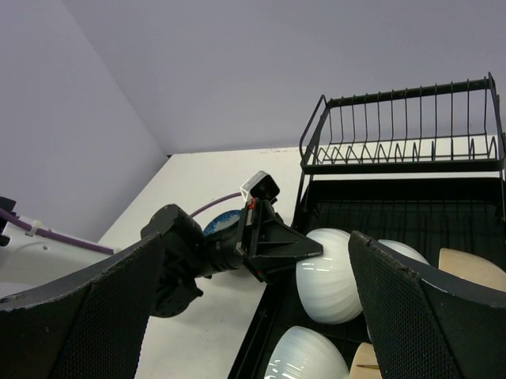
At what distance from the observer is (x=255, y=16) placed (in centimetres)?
64.3

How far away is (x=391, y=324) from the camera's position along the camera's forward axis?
0.337ft

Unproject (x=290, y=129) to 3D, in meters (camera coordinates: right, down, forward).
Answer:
(0.082, -0.172, 0.817)

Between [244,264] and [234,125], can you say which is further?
[234,125]

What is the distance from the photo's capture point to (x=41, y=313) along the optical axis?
6.4 cm

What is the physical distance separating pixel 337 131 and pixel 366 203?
0.28m

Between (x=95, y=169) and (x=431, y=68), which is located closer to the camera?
(x=431, y=68)

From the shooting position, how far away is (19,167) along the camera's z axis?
0.73 meters

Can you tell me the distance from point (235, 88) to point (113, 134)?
0.42 metres

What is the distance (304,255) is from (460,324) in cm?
28.3

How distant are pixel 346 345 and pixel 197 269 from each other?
21.9 centimetres

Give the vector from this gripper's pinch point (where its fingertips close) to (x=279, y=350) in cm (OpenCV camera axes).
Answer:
(2.0, 13.0, 14.4)

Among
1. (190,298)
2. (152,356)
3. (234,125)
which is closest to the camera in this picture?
(190,298)

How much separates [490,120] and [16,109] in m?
1.03

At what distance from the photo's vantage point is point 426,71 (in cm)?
59.1

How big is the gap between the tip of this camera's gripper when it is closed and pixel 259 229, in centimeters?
24.1

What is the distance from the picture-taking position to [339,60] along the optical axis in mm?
640

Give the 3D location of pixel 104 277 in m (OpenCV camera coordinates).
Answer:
(-0.046, 0.025, 0.091)

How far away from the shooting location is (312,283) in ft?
1.11

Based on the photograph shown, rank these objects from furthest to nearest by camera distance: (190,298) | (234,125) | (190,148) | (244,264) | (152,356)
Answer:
(190,148) → (234,125) → (152,356) → (190,298) → (244,264)

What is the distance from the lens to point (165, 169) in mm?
1012

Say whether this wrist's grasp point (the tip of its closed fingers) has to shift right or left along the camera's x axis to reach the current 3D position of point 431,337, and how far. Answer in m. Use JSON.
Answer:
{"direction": "right", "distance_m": 0.046}

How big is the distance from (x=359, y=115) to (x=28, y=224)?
0.64 m

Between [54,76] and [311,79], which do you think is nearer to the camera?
[311,79]

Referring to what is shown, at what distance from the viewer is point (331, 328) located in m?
0.42

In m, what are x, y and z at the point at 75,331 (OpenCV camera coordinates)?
(-0.045, 0.034, 0.076)

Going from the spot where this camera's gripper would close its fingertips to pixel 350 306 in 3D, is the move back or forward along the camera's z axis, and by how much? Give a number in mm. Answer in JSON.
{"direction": "forward", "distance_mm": 183}
